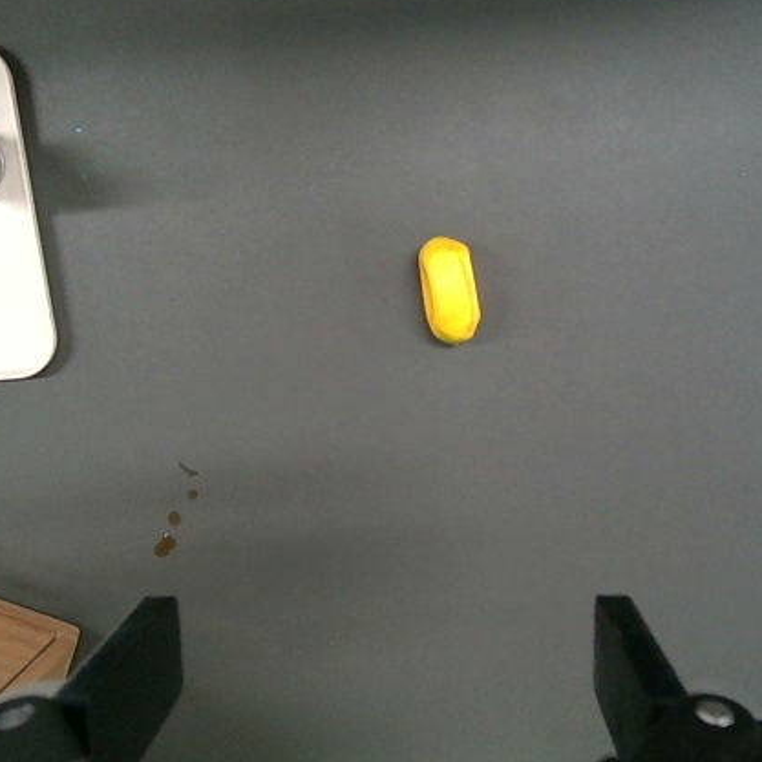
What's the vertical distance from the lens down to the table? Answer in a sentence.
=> It's 0.580 metres up.
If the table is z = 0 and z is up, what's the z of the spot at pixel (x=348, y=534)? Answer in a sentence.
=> Its height is 0.000 metres.
